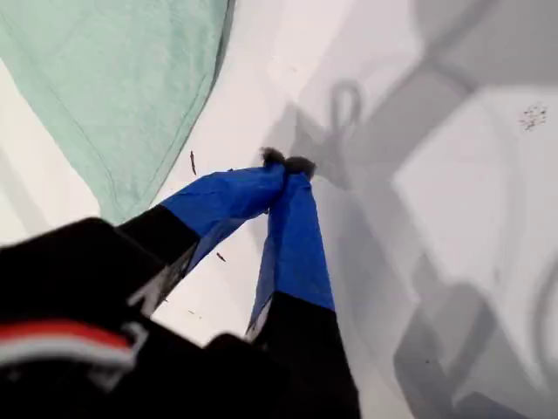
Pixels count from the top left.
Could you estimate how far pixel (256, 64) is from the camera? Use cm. I'd estimate 23.0cm.
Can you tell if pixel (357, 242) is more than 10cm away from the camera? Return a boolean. true
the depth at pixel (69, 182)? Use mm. 360mm or so.
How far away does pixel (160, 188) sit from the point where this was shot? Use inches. Close to 11.6in.
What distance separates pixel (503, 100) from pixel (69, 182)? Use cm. Estimated: 32.5cm.
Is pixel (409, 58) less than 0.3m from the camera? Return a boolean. true
